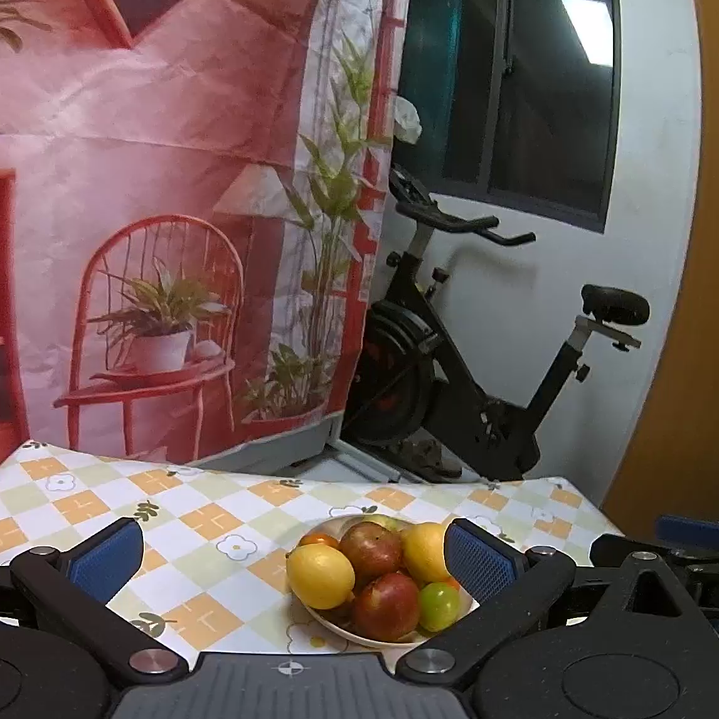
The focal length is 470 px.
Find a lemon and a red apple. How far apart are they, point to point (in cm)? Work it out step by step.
Lemon: at (320, 573), depth ≈ 38.1 cm
Red apple: at (386, 609), depth ≈ 36.9 cm
Gap across the image ≈ 6.4 cm
Depth gap = 38.1 - 36.9 = 1.2 cm
Total distance = sqrt(gap across the image^2 + depth gap^2) = sqrt(6.4^2 + 1.2^2) = 6.5 cm
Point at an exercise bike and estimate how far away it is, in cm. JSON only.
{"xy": [396, 394], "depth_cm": 153.9}
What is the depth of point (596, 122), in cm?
113.9
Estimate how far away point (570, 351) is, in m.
1.121
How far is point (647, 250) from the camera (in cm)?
109.8
